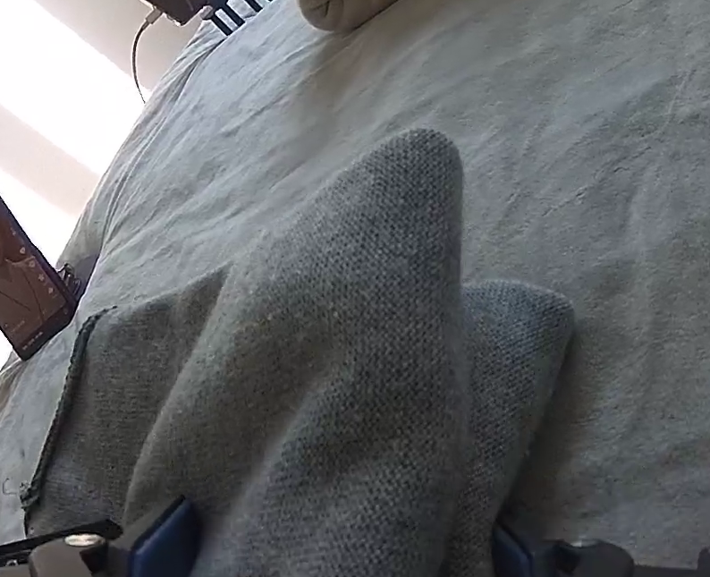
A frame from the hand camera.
| foreground pick, point [671, 281] vs point [106, 48] | point [671, 281] |
| point [632, 197] distance from viewpoint (centimetres) | 16.9 |
| nearer to lens (point [629, 173] / point [57, 121]) | point [629, 173] |
